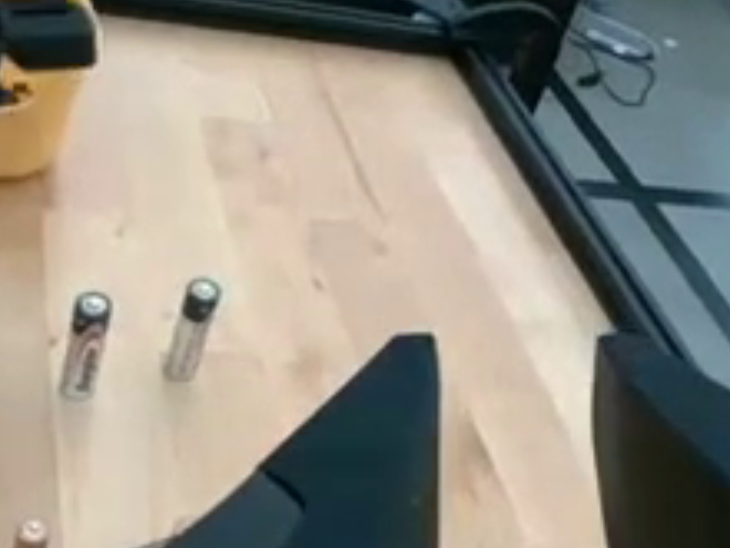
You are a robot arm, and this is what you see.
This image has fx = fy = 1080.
At what distance from the camera does the spot at pixel x=1, y=171 appear? Reply in plain English.
About 532 mm.

Checking: how far is the spot at pixel x=532, y=74 from my camera right now? Reply in plain English.
I'd say 810 mm.

how far away is the spot at pixel x=549, y=373 from the camera in this shot
Reply in plain English.
That's 537 mm.

Please compute the straight-line distance between the spot at pixel x=160, y=373 and the spot at pixel x=532, y=74. Reply in plain English.
About 451 mm.

Depth comparison between the spot at pixel x=588, y=111 and the spot at pixel x=217, y=390: which is farther? Reply in plain English.
Looks like the spot at pixel x=588, y=111.

